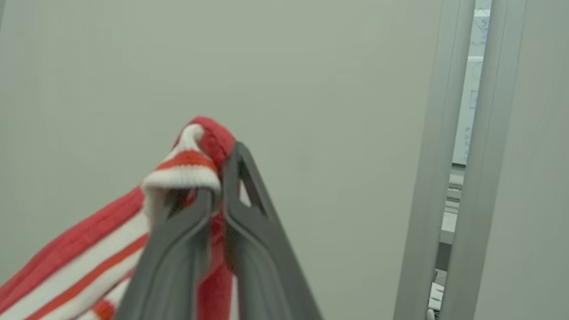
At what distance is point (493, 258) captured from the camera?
527 mm

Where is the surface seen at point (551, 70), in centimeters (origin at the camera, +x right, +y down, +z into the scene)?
(29.6, -10.3, 51.3)

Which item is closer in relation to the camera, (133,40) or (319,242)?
(319,242)

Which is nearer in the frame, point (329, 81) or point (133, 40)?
point (329, 81)

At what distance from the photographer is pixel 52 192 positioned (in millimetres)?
728

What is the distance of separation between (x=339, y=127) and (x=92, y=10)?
1.671 feet

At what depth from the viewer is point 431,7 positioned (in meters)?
0.544

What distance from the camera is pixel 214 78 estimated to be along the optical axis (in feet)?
2.082

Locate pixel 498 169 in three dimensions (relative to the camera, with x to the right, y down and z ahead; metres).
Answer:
(0.240, 0.009, 0.524)

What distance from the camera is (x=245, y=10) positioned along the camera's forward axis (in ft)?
2.022

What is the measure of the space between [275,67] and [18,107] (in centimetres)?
55.7

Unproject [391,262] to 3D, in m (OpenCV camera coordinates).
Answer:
(0.130, 0.125, 0.559)

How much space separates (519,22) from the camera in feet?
1.672

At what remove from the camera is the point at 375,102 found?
0.569 metres

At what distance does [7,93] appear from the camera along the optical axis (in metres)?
0.771

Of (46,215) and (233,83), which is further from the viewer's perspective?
(46,215)

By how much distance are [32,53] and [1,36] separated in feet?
0.367

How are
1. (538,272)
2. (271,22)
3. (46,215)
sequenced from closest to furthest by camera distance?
1. (538,272)
2. (271,22)
3. (46,215)

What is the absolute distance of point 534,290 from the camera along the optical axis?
1.686ft

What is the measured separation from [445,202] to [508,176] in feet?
0.237

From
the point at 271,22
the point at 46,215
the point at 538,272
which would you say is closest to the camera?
the point at 538,272

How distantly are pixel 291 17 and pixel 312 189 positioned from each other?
0.819ft

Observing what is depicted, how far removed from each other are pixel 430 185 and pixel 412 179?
0.068ft
